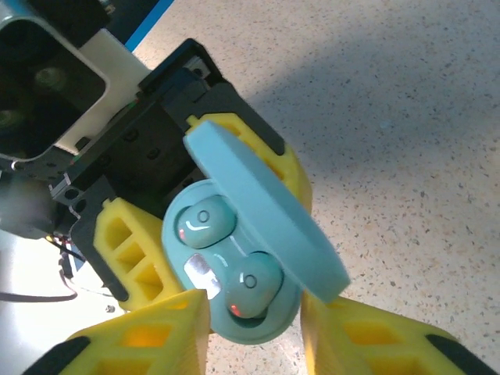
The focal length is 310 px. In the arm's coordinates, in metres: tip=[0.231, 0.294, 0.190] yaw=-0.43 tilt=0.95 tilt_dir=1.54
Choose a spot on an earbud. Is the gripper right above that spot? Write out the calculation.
Earbud: pixel (208, 220)
Going straight down, the gripper lands at: (255, 304)
Gap right in the image ≈ -0.010 m
Gap up in the image ≈ 0.025 m
Image right, in the arm's axes = (cos(yaw), sin(yaw)) = (cos(-0.43), sin(-0.43)) = (0.909, -0.417)
Image up, in the arm's axes = (-sin(yaw), cos(yaw)) = (0.417, 0.909)
Move = gap right × image right + gap up × image up = -0.010 × (0.909, -0.417) + 0.025 × (0.417, 0.909) = (0.001, 0.027) m
New position = tip + move = (0.231, 0.294) + (0.001, 0.027) = (0.232, 0.321) m
Length of the move = √(0.001² + 0.027²) = 0.027 m
Lined up (within 0.02 m)? 0.027 ≥ 0.02, so no
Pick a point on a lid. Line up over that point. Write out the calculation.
Lid: pixel (276, 219)
Going straight down, the gripper lands at: (255, 304)
Gap right in the image ≈ 0.019 m
Gap up in the image ≈ 0.018 m
Image right, in the arm's axes = (cos(yaw), sin(yaw)) = (cos(-0.43), sin(-0.43)) = (0.909, -0.417)
Image up, in the arm's axes = (-sin(yaw), cos(yaw)) = (0.417, 0.909)
Move = gap right × image right + gap up × image up = 0.019 × (0.909, -0.417) + 0.018 × (0.417, 0.909) = (0.025, 0.008) m
New position = tip + move = (0.231, 0.294) + (0.025, 0.008) = (0.256, 0.302) m
Length of the move = √(0.025² + 0.008²) = 0.026 m
Lined up before moving (within 0.02 m)? 0.026 ≥ 0.02, so no
